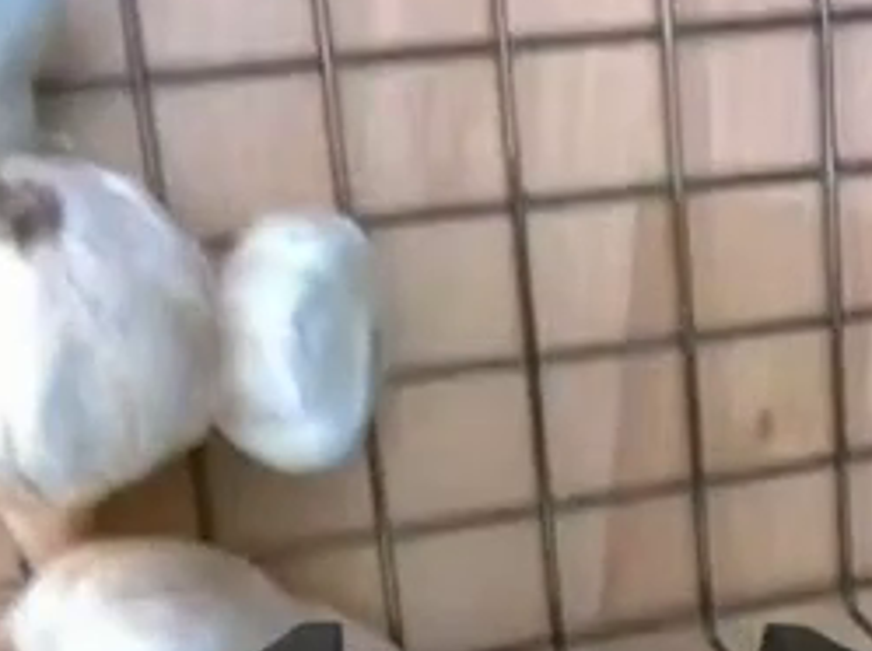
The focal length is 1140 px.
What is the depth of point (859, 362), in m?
0.21
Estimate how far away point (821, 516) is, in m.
0.21
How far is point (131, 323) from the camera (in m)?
0.14
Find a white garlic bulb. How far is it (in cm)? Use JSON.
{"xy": [299, 285], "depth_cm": 15.4}
